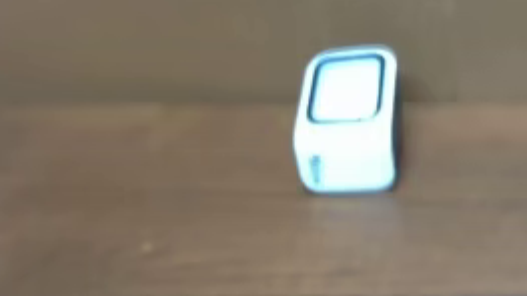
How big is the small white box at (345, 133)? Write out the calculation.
Physical size: about 14.5 cm
Edge pixels: (345, 48), (345, 192)
Size in the image = 192 - 48 = 144 px
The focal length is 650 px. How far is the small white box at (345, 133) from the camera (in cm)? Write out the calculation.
Depth = focal length * physical size / size in the image = 650 * 14.5 / 144 = 65.5 cm
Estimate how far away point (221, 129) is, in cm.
76.7
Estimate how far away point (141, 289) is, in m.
0.560
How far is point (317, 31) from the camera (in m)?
0.723
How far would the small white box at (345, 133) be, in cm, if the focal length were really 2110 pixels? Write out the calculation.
Depth = focal length * physical size / size in the image = 2110 * 14.5 / 144 = 212.5 cm
